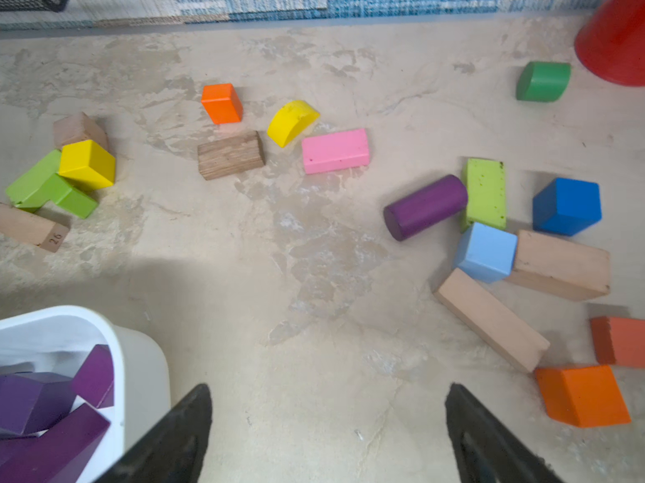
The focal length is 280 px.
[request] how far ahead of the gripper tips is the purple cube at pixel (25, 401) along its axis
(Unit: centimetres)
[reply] 6.6 centimetres
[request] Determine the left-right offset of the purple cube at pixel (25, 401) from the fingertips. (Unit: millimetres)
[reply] Left by 215 millimetres
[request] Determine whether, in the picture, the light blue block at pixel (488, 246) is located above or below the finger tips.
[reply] Above
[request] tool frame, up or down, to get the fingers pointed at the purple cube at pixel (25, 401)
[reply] Down
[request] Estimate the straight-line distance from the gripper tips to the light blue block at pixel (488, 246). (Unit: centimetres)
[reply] 16.1 centimetres
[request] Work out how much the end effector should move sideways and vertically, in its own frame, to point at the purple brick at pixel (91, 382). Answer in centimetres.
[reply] Left by 17.3 centimetres, down by 8.4 centimetres
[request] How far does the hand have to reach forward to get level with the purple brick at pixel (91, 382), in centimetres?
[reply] 7.6 centimetres
